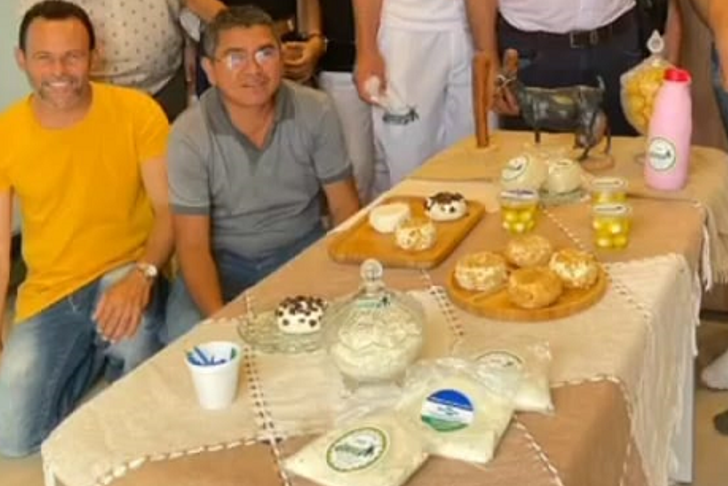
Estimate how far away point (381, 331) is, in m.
1.360
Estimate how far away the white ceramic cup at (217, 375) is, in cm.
134.9
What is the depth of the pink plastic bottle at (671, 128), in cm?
200.0
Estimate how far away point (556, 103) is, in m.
2.133
